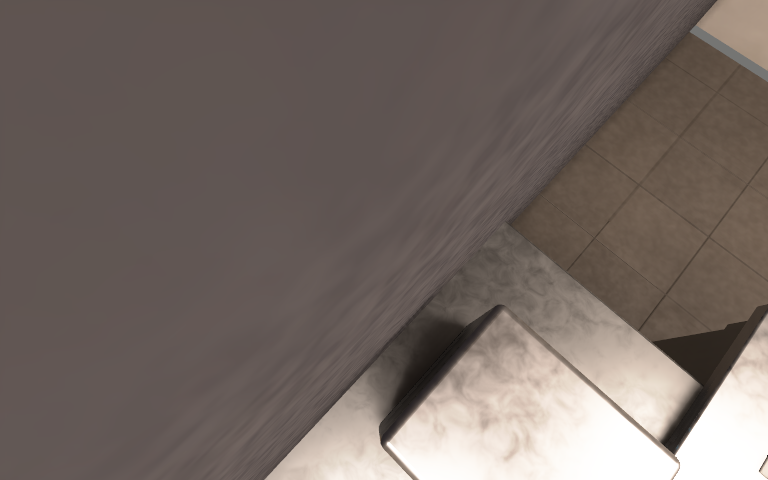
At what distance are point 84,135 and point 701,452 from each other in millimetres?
1565

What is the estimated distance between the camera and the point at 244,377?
230mm

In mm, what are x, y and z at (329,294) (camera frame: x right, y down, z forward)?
(-31, 31, 246)

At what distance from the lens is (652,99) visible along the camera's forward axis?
268.0 centimetres

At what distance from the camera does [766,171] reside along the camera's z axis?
253.1cm

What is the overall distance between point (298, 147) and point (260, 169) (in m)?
0.01

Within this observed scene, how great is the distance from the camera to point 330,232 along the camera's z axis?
0.566 feet

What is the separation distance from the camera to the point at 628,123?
8.590 feet

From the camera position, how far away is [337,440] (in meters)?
1.23

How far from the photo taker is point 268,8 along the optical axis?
0.233ft

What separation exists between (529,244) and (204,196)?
1.44 meters

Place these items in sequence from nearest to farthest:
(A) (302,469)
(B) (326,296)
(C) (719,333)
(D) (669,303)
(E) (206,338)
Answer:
(E) (206,338) → (B) (326,296) → (A) (302,469) → (C) (719,333) → (D) (669,303)

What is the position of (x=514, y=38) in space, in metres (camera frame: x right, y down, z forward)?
(0.054, -0.083, 0.179)

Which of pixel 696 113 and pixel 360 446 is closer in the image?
pixel 360 446

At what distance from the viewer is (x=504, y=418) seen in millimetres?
923

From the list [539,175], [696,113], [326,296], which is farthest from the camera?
[696,113]

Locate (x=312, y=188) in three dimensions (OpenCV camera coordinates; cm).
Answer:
(-2.2, -1.6, 13.1)

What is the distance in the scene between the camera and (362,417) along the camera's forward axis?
1.25 m

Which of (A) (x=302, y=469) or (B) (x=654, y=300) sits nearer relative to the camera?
(A) (x=302, y=469)

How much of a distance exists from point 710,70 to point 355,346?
3293 millimetres

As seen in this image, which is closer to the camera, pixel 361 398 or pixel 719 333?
pixel 361 398

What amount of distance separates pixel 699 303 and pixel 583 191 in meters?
0.82

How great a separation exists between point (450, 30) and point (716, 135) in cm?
322.2
